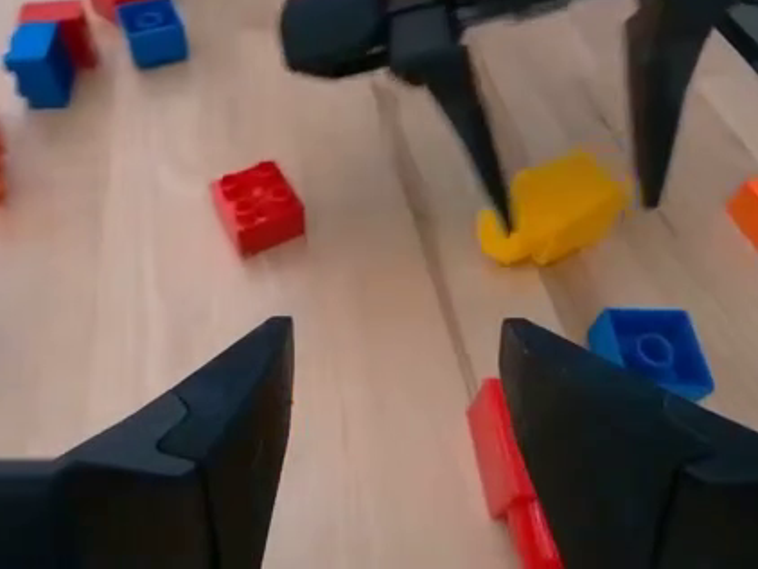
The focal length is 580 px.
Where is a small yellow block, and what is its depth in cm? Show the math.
Location: (566, 198)
Endpoints: (480, 244), (613, 180)
Span in the image = √((613 - 480)² + (244 - 180)²) = 148 px
Physical span ≈ 6.1 cm
Depth = focal length · physical span / span in the image = 580 · 6.1 / 148 = 23.9 cm
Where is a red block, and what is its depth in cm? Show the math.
Location: (255, 200)
Endpoints: (244, 171), (274, 244)
Span in the image = √((274 - 244)² + (244 - 171)²) = 79 px
Physical span ≈ 3.5 cm
Depth = focal length · physical span / span in the image = 580 · 3.5 / 79 = 25.7 cm
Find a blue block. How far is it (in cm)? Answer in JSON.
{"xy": [643, 338], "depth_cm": 21.3}
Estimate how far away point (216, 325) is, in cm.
23.4
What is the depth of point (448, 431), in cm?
21.1
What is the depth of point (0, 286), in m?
0.242
